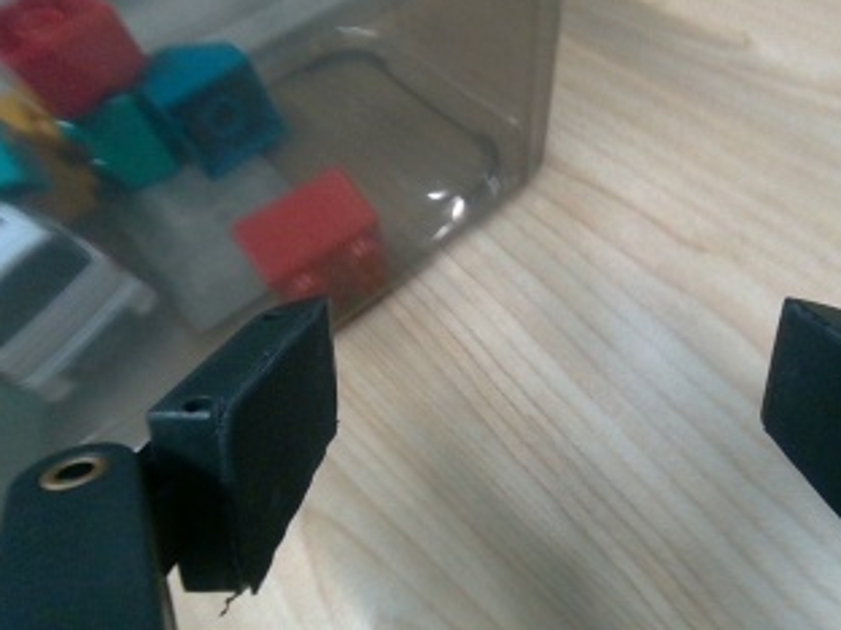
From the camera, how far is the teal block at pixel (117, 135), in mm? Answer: Approximately 185mm.
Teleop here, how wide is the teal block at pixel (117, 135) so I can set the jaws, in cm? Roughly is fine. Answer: It's about 2cm across.
